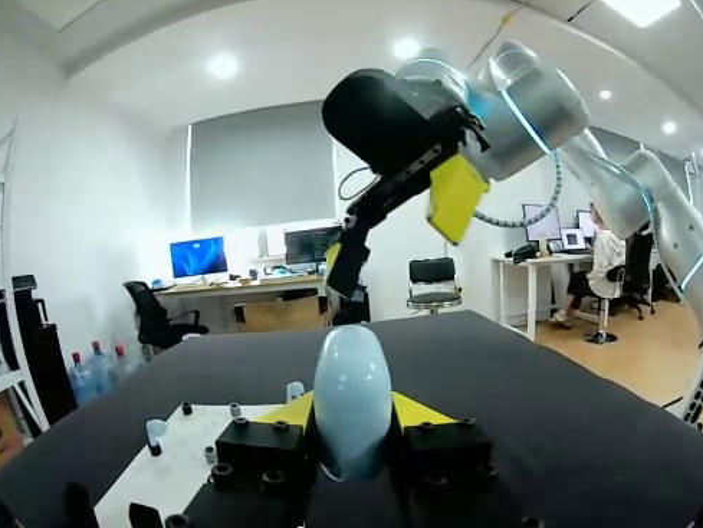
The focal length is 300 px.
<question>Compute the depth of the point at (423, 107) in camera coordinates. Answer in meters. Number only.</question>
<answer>0.209</answer>
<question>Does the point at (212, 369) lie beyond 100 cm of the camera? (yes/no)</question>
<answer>no</answer>
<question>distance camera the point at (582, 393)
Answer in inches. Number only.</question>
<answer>9.0</answer>
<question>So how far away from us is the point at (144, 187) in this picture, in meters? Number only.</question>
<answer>2.415</answer>
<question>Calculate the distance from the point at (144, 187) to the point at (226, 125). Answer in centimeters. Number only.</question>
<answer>106.9</answer>
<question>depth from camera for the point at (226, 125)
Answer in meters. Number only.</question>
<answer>2.795</answer>
